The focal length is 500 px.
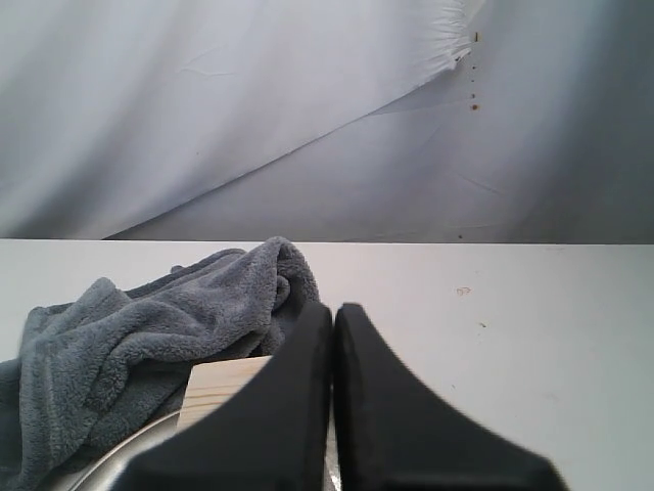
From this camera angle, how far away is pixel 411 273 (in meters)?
0.619

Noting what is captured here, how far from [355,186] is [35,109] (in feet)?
2.041

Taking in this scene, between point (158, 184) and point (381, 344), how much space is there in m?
0.980

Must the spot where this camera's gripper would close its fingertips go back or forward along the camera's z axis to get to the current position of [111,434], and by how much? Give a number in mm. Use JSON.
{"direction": "forward", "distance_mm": 247}

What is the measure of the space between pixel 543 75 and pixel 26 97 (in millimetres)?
931

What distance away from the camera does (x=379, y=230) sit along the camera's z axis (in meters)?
0.995

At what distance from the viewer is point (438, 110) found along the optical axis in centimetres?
89.3

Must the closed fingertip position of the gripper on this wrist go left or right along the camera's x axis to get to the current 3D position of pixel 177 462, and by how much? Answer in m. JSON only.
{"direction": "left", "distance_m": 0.017}

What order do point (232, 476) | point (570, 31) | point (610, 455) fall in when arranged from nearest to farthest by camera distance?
point (232, 476), point (610, 455), point (570, 31)

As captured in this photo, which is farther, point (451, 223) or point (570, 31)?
point (451, 223)

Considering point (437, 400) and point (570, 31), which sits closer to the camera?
point (437, 400)

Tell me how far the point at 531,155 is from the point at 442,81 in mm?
211

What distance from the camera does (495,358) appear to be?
0.458 meters

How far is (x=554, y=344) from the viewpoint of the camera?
1.556 feet

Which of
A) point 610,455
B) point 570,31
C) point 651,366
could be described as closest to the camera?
point 610,455

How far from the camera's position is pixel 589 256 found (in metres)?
0.636

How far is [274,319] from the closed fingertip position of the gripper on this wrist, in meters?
0.372

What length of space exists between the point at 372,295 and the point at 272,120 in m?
0.467

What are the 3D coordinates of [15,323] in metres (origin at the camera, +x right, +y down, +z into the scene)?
(-0.345, 0.109, 0.565)

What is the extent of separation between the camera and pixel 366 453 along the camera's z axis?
58 mm

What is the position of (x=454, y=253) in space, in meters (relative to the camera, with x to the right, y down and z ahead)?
(0.168, 0.037, 0.663)

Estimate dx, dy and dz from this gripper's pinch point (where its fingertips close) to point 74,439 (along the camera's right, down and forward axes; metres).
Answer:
(-0.173, 0.111, 0.224)

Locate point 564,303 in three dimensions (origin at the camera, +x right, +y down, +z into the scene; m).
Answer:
(0.253, 0.083, 0.539)

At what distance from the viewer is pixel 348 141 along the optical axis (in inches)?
36.55

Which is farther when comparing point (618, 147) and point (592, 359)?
point (618, 147)

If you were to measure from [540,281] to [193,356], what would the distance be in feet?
1.304

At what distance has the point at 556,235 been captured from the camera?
0.963 m
